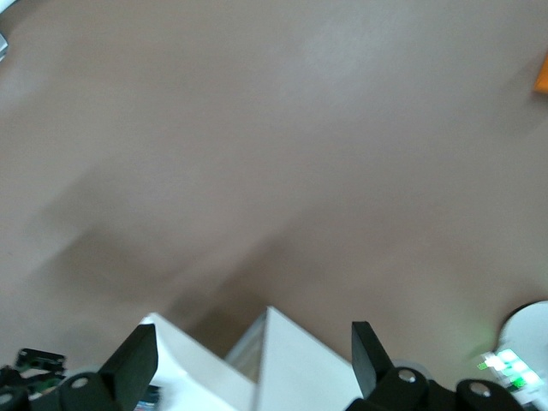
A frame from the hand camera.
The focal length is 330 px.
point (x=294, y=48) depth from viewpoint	21.2 inches
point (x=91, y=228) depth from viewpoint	24.2 inches
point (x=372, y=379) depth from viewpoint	4.5 inches
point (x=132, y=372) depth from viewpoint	4.9 inches
